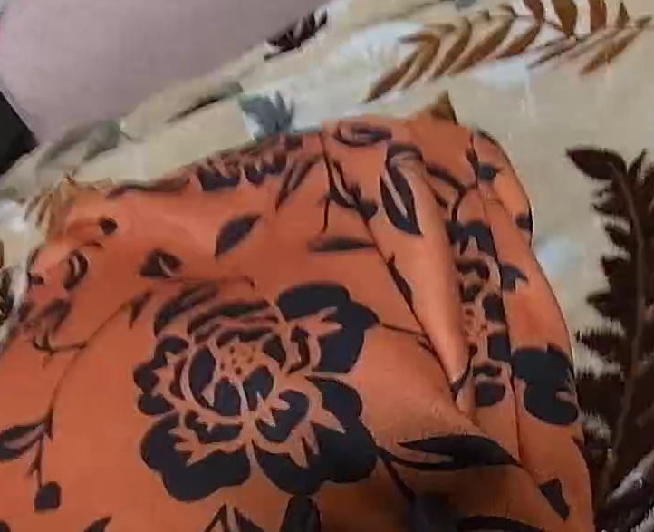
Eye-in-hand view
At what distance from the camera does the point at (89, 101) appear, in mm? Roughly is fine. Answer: 461
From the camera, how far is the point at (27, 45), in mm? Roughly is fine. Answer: 457
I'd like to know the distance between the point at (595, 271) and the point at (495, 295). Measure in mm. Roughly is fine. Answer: 53
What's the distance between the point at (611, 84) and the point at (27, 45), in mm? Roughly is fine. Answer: 494
